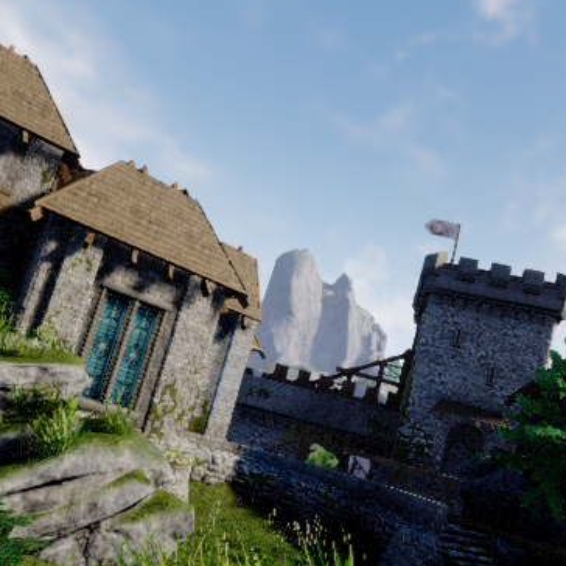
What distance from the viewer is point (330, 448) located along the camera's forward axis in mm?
36509

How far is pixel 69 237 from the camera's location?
610 inches

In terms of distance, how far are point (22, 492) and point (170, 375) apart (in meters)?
8.87

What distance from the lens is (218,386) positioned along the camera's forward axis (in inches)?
811

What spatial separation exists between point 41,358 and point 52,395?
1.04m

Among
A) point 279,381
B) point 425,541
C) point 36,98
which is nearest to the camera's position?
point 425,541

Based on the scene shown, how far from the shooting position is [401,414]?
3815cm

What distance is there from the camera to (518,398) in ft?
63.4

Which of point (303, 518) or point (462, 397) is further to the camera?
point (462, 397)

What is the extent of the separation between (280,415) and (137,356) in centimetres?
2634

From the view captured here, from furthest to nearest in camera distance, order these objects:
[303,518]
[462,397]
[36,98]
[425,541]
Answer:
[462,397] > [36,98] > [303,518] > [425,541]

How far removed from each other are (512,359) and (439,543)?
27367mm

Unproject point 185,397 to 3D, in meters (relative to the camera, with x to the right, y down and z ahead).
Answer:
(-3.33, 4.02, 16.84)

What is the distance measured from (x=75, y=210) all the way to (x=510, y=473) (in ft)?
59.5

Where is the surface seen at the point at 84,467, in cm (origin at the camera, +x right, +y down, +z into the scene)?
(-337, 317, 819)

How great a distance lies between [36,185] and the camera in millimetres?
17838

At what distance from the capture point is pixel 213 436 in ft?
66.3

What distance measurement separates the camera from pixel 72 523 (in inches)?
307

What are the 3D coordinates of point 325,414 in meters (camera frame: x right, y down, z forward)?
(3.61, 11.16, 40.29)

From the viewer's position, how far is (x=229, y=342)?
69.7 ft

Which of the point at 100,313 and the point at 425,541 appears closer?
the point at 425,541

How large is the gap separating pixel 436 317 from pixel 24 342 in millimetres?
34122
